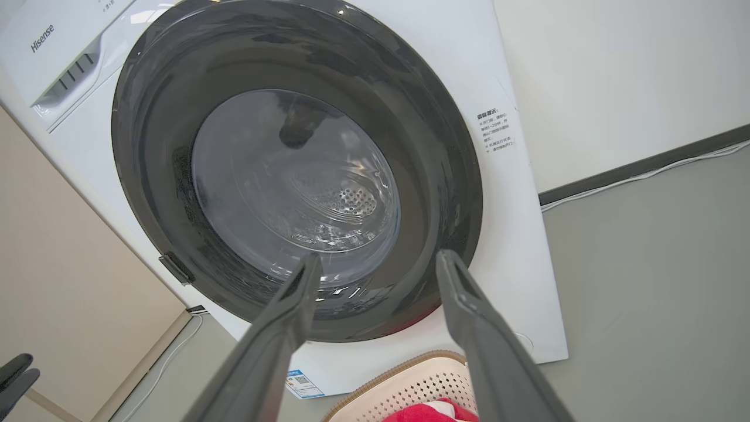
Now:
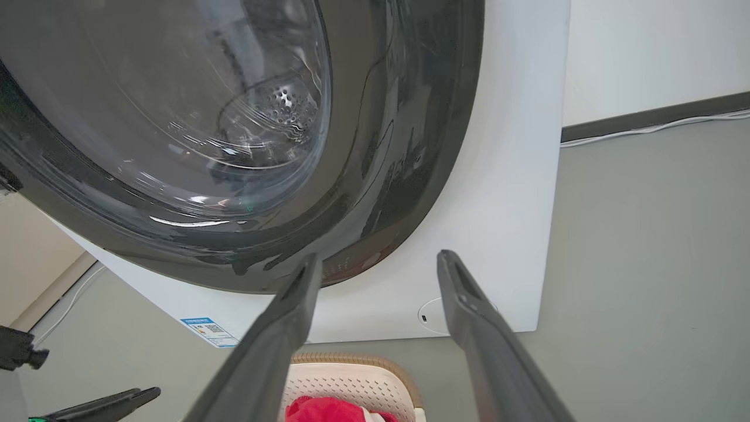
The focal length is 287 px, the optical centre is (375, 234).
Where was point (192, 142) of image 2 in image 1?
[301, 242]
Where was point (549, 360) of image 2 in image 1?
[582, 384]
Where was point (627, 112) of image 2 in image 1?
[622, 164]
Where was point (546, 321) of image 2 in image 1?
[576, 352]
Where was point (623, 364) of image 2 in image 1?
[645, 381]
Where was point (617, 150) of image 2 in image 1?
[620, 197]
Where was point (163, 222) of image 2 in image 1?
hidden
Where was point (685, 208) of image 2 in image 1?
[686, 242]
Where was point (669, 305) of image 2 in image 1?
[680, 327]
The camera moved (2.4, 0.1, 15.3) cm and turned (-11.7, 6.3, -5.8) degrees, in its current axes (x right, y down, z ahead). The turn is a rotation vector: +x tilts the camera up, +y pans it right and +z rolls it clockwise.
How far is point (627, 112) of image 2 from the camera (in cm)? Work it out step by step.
Match in image 1: (622, 164)
Lens distortion: too large to triangulate
Depth ≈ 72.8 cm
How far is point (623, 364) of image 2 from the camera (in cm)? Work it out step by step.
Match in image 1: (645, 381)
Lens distortion: too large to triangulate
Depth ≈ 37.9 cm
